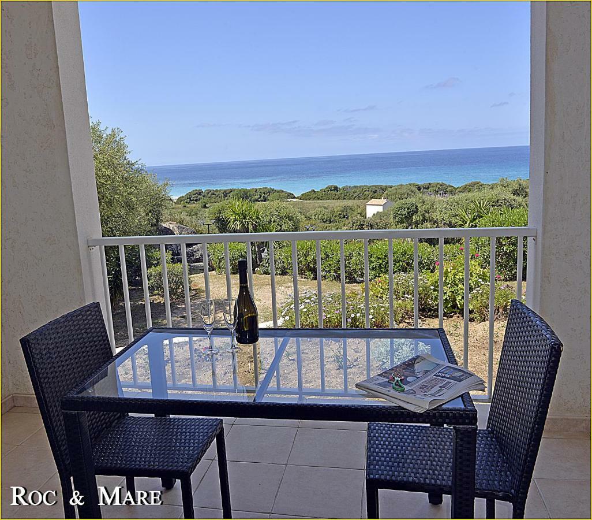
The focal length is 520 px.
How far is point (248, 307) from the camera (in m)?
1.989
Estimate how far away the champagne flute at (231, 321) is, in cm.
196.7
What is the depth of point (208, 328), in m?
1.957
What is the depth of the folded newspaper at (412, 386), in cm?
154.1
